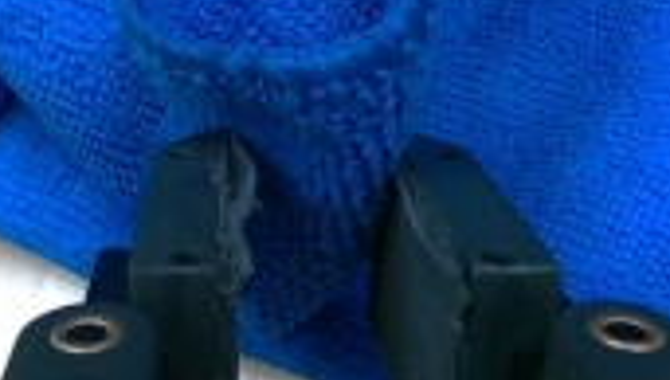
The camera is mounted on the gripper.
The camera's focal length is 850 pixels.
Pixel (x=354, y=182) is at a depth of 9 cm.
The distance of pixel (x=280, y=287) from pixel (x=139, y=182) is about 2 cm.
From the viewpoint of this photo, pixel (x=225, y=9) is 9 cm away.
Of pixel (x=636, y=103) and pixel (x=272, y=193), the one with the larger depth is pixel (x=636, y=103).
